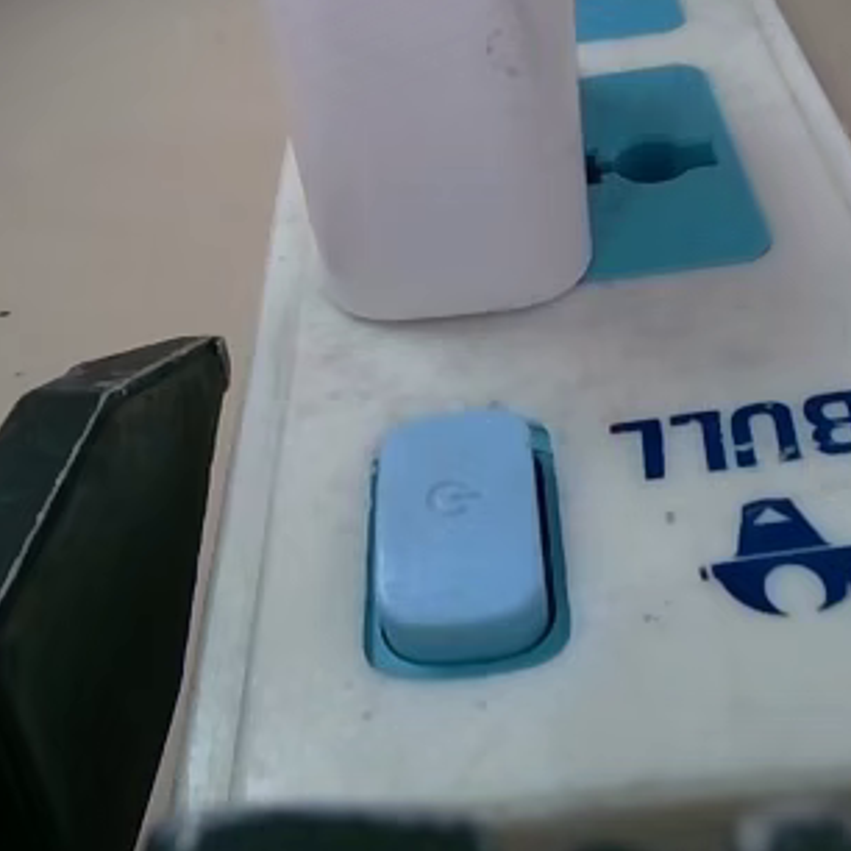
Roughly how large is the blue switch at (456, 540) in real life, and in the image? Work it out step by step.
Real size: about 1.7 cm
Edge pixels: (448, 415), (464, 662)
Apparent size = sqrt((464 - 448)^2 + (662 - 415)^2) = 248 px
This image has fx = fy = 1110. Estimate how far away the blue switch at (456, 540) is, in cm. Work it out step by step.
Distance from the camera = focal length * real size / apparent size = 1110 * 1.7 / 248 = 7.6 cm
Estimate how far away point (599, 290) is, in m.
0.091
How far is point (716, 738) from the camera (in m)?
0.064
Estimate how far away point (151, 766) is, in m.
0.079
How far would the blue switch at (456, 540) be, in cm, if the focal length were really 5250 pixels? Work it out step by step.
Distance from the camera = focal length * real size / apparent size = 5250 * 1.7 / 248 = 36.0 cm
